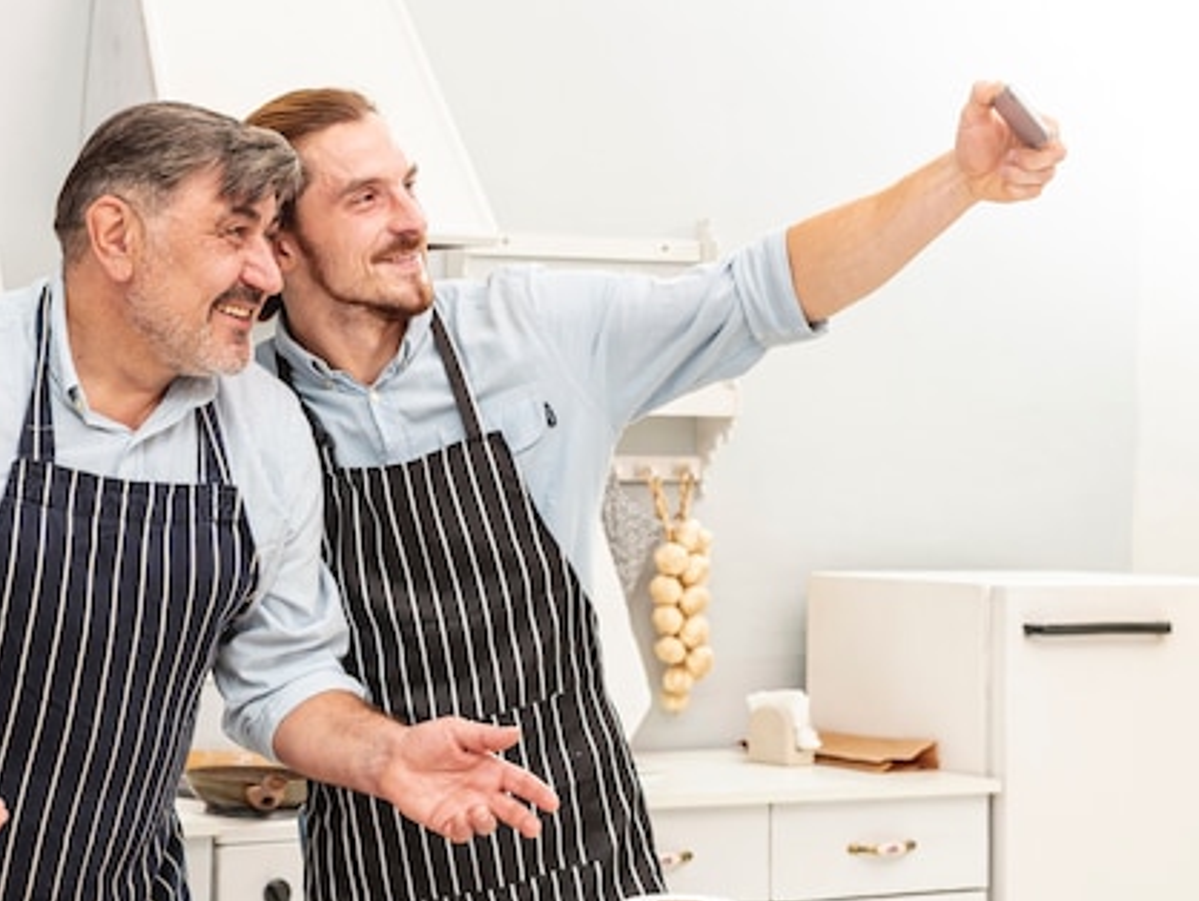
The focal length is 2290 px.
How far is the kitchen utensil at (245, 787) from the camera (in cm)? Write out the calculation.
Endpoints: (185, 779), (306, 790)
Real size ≈ 16.8 cm
Apparent size = sqrt((306 - 185)^2 + (790 - 779)^2) = 121 px
Distance = focal length * real size / apparent size = 2290 * 16.8 / 121 = 318.0 cm
